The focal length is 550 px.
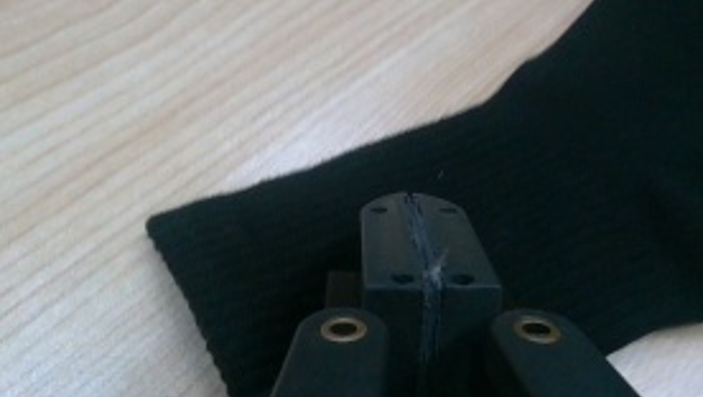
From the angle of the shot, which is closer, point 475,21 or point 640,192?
point 640,192

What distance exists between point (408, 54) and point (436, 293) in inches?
4.28

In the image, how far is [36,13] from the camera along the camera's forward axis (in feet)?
0.54

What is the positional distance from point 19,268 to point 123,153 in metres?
0.04

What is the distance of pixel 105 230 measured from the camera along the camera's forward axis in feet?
0.41

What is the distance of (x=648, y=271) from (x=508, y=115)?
0.179 feet

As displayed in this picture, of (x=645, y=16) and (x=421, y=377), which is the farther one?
(x=645, y=16)

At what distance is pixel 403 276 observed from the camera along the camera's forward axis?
0.260 feet

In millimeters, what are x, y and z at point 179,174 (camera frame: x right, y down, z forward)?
(-42, -6, 137)

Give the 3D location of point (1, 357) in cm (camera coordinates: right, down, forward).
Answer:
(-6.9, 3.2, 10.8)

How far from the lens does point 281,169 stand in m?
0.14

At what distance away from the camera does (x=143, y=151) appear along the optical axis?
140 millimetres

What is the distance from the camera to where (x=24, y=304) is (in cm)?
11.4

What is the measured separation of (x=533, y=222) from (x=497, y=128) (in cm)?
3.3

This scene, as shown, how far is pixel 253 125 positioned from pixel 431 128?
4.7 centimetres

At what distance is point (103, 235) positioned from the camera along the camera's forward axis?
12.5 centimetres

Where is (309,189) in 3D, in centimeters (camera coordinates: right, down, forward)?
(-0.9, -0.2, 11.9)

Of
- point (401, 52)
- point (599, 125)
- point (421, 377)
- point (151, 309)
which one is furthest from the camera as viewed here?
point (401, 52)

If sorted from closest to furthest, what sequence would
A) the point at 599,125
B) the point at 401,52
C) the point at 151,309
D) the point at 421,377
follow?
the point at 421,377 < the point at 151,309 < the point at 599,125 < the point at 401,52

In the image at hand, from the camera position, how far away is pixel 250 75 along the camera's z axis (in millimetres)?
158

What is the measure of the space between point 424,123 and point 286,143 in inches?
1.49

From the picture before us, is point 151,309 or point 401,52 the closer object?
point 151,309

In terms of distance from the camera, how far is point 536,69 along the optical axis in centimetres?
16.7
